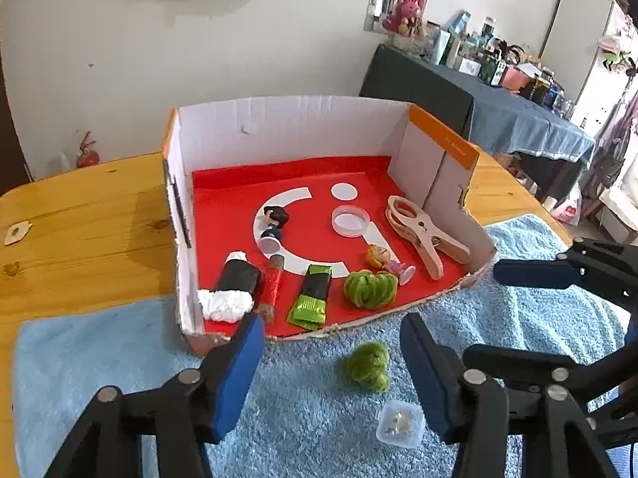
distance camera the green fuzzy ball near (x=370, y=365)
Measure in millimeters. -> I'd estimate 195 millimeters.
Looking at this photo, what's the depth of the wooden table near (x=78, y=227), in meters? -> I'd say 0.263 meters.
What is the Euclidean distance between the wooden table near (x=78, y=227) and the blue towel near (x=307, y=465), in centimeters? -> Straight line: 34.9 centimeters.
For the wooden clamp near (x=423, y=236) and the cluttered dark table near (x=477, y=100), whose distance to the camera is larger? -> It's the cluttered dark table.
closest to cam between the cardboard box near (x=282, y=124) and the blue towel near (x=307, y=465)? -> The blue towel, it seems.
